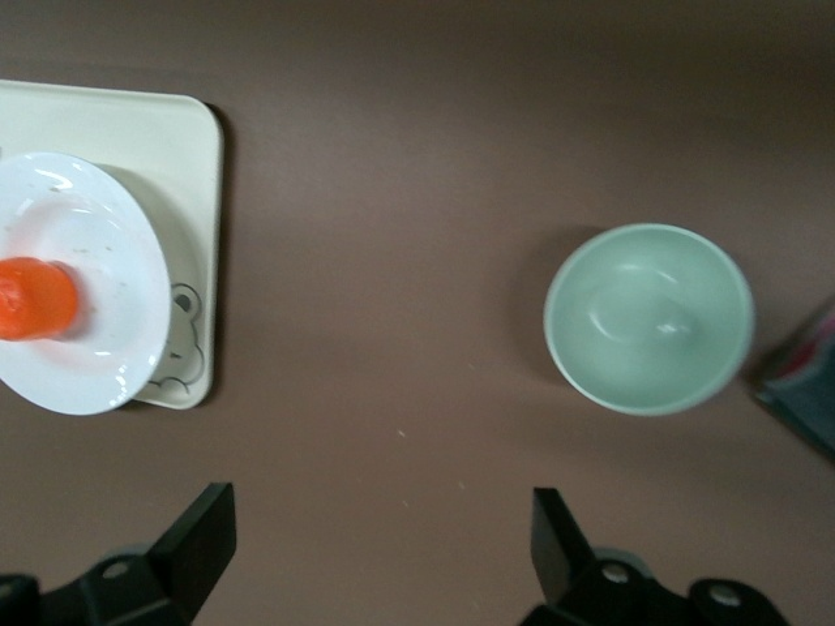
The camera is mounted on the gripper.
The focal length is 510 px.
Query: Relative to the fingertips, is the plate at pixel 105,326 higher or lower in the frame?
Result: In the frame, the plate at pixel 105,326 appears higher than the fingertips.
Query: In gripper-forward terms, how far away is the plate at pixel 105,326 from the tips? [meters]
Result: 0.310 m.
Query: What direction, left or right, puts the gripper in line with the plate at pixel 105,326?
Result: Going by the photo, left.
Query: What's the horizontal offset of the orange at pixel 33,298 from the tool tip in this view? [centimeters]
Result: Something like 31.2 cm to the left.
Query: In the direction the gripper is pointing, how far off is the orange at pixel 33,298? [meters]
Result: Close to 0.265 m.
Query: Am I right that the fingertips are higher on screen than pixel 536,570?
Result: Yes.
